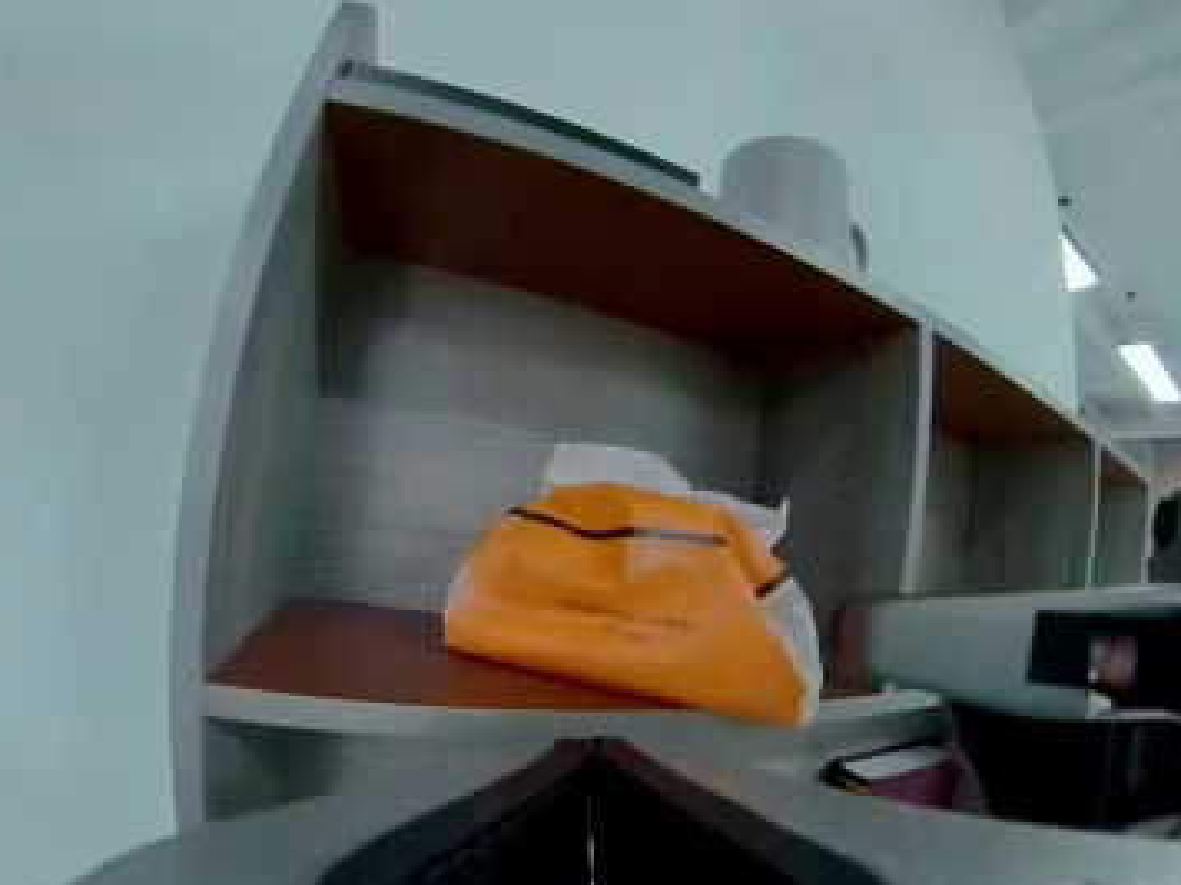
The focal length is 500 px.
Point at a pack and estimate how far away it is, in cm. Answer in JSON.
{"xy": [625, 604], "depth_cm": 19.8}
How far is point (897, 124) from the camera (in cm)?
43.7
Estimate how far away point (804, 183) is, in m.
0.25
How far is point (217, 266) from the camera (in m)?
0.23
